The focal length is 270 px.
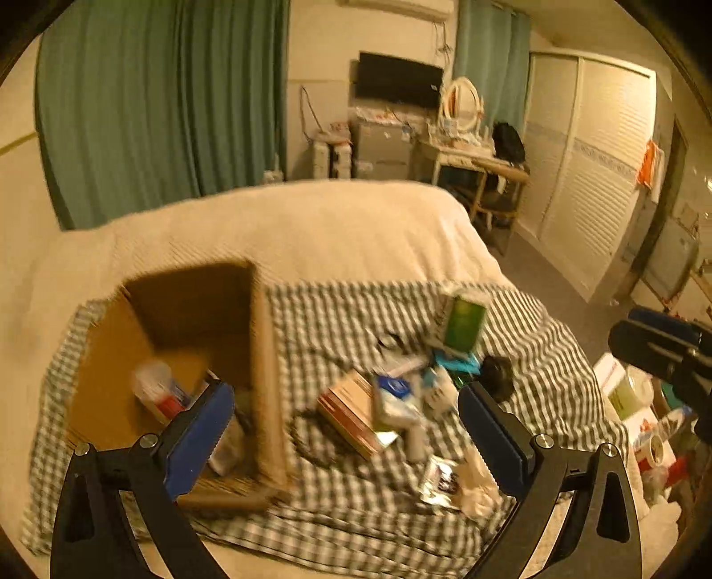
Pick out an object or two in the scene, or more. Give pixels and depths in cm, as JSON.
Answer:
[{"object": "open cardboard box", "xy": [262, 356], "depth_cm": 23.9}, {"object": "checked cloth", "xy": [534, 378], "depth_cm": 34.5}, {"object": "cream bedspread", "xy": [289, 231], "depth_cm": 52.9}, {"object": "red label", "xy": [155, 392], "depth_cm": 23.8}, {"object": "green carton", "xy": [465, 322], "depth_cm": 34.9}]

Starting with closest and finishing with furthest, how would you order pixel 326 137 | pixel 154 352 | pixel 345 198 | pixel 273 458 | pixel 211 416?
pixel 211 416 < pixel 273 458 < pixel 154 352 < pixel 345 198 < pixel 326 137

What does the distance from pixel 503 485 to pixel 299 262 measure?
0.474 metres

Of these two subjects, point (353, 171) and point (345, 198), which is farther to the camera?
point (353, 171)

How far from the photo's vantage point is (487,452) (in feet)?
0.246

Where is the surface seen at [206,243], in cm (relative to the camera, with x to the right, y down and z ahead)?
(-29.2, -12.3, 50.1)

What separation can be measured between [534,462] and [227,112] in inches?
99.53

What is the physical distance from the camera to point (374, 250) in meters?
0.537

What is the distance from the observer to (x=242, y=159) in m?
2.011

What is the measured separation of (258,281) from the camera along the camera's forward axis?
30.1 cm

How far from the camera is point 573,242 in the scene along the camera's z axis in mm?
1642

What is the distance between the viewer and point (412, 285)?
0.483m

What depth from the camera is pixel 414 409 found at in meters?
0.299

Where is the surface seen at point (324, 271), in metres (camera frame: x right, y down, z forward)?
(-0.043, -0.057, 0.491)

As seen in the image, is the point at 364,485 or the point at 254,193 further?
the point at 254,193

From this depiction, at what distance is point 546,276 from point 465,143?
127.8cm

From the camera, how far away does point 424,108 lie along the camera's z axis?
1833 millimetres

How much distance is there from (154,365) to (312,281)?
296mm
